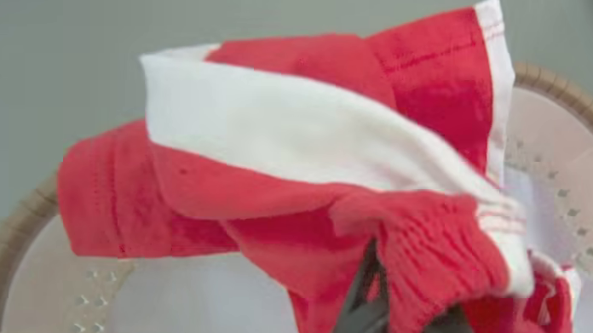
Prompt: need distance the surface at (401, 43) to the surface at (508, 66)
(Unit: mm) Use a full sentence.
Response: Taking depth into account, the surface at (401, 43) and the surface at (508, 66) are 51 millimetres apart.

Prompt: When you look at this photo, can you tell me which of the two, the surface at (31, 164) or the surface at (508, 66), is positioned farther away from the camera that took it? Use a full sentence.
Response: Between the surface at (31, 164) and the surface at (508, 66), the more distant from the lens is the surface at (31, 164).

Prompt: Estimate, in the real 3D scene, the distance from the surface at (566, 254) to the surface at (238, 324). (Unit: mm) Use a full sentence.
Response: Between the surface at (566, 254) and the surface at (238, 324), the distance is 209 millimetres.

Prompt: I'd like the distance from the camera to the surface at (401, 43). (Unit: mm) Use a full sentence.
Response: By my estimate, the surface at (401, 43) is 187 millimetres from the camera.

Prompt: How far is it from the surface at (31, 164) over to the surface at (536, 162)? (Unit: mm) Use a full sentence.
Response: The real-world distance between the surface at (31, 164) and the surface at (536, 162) is approximately 365 millimetres.

